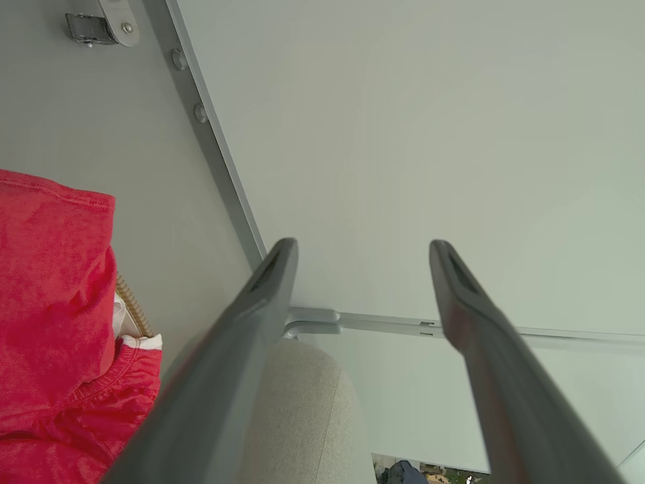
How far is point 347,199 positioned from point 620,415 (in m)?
1.094

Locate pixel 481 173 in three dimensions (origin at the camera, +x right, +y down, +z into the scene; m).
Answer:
(0.284, -0.123, 0.557)

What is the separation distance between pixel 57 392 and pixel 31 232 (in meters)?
0.159

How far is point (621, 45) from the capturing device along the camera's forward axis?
377 millimetres

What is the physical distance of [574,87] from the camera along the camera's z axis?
1.398 feet

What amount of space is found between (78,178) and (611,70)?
0.764m

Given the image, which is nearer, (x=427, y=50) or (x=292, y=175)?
(x=427, y=50)

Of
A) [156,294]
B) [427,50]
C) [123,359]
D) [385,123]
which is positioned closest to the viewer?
[123,359]

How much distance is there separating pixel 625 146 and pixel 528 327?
0.489 meters

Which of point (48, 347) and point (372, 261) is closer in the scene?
point (48, 347)

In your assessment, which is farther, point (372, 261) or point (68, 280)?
point (372, 261)

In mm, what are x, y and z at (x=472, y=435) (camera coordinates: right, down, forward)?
(558, 721, 1176)

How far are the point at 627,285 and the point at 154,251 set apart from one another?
36.80 inches

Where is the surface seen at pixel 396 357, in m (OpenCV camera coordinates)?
(0.229, 0.353, 0.998)

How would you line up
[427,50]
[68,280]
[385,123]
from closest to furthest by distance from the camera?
[68,280], [427,50], [385,123]

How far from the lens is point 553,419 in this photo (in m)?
0.053

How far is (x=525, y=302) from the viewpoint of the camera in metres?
0.727

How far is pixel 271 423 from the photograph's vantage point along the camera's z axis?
0.536 metres

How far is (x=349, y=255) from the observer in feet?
2.544

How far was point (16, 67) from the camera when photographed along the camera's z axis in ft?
1.306

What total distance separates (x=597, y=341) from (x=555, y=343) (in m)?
0.094

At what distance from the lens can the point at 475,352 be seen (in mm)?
73

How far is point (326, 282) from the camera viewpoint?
857 mm
